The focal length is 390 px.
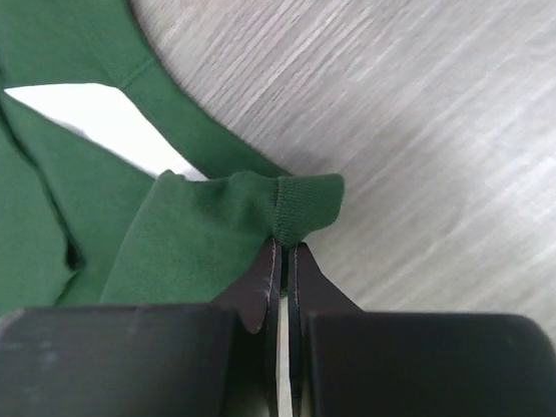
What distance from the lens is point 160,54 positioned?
0.645ft

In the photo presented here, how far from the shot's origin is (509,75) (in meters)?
0.147

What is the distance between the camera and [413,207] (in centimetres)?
16.6

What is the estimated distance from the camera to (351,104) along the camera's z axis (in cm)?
16.9

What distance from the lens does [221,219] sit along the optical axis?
0.165 m

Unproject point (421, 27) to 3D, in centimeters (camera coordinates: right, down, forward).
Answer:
(5.8, -7.3, 15.6)

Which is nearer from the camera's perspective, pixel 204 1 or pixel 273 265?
pixel 273 265

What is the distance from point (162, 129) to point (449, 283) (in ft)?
0.503

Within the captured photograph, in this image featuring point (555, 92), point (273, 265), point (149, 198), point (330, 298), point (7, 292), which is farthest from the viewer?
point (7, 292)

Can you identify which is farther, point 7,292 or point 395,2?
point 7,292

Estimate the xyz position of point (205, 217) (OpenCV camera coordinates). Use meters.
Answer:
(-0.030, 0.004, 0.167)

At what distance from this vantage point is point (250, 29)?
0.589ft

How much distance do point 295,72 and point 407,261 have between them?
0.097 metres

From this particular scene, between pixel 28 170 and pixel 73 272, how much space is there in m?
0.064

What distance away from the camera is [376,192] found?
17.1 centimetres

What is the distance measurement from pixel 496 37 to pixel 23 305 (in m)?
0.287

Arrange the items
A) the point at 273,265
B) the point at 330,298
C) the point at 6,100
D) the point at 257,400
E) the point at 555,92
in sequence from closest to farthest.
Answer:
the point at 257,400
the point at 330,298
the point at 273,265
the point at 555,92
the point at 6,100

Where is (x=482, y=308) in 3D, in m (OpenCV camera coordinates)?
(0.087, 0.042, 0.162)

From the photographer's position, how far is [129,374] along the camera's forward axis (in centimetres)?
3.2

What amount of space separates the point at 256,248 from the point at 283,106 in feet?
0.218

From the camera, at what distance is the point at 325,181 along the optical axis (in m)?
0.154

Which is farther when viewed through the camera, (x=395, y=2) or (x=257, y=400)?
(x=395, y=2)

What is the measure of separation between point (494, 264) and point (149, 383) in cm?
16.2
